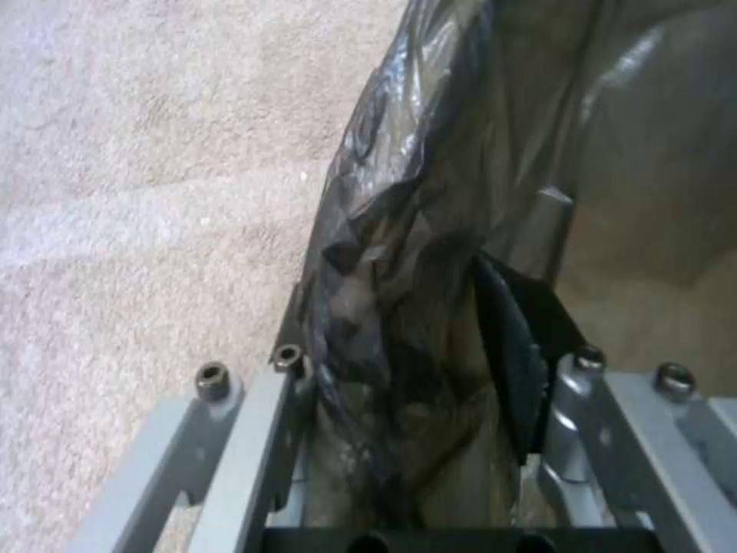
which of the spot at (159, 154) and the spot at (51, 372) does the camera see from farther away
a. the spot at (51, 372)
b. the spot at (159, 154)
b
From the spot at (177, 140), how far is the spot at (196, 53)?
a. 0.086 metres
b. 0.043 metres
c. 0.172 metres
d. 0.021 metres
a
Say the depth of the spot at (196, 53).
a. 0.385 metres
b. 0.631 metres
a
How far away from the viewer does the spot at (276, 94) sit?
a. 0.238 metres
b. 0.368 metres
b
